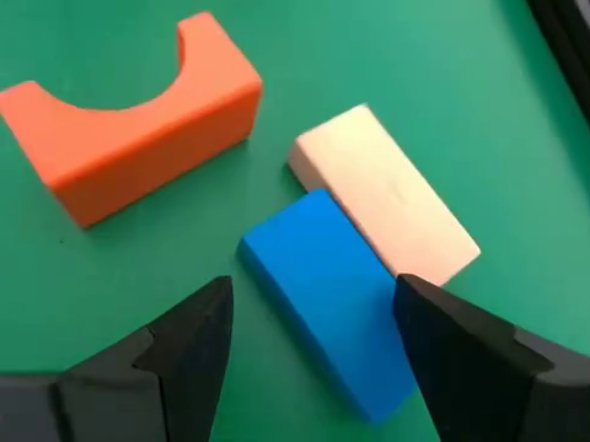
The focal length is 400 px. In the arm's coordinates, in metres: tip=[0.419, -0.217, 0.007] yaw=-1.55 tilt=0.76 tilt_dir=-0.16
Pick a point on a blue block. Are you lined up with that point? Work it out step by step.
Blue block: pixel (328, 301)
Going straight down, the gripper lands at: (314, 291)
Gap right in the picture ≈ 0.003 m
Gap up in the picture ≈ -0.003 m
Picture right, in the arm's axes = (cos(yaw), sin(yaw)) = (cos(-1.55), sin(-1.55)) = (0.021, -1.000)
Picture up, in the arm's axes = (-sin(yaw), cos(yaw)) = (1.000, 0.021)
Move = gap right · picture right + gap up · picture up = 0.003 · (0.021, -1.000) + (-0.003) · (1.000, 0.021) = (-0.003, -0.003) m
New position = tip + move = (0.419, -0.217) + (-0.003, -0.003) = (0.416, -0.220) m
Length of the move = √((-0.003)² + (-0.003)²) = 0.004 m
Lined up (within 0.02 m)? 0.004 < 0.02, so yes
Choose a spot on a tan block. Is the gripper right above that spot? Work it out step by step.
Tan block: pixel (384, 190)
Going straight down, the gripper lands at: (314, 291)
Gap right in the picture ≈ 0.022 m
Gap up in the picture ≈ 0.030 m
Picture right, in the arm's axes = (cos(yaw), sin(yaw)) = (cos(-1.55), sin(-1.55)) = (0.021, -1.000)
Picture up, in the arm's axes = (-sin(yaw), cos(yaw)) = (1.000, 0.021)
Move = gap right · picture right + gap up · picture up = 0.022 · (0.021, -1.000) + 0.030 · (1.000, 0.021) = (0.030, -0.021) m
New position = tip + move = (0.419, -0.217) + (0.030, -0.021) = (0.449, -0.238) m
Length of the move = √(0.030² + (-0.021)²) = 0.037 m
Lined up (within 0.02 m)? 0.037 ≥ 0.02, so no
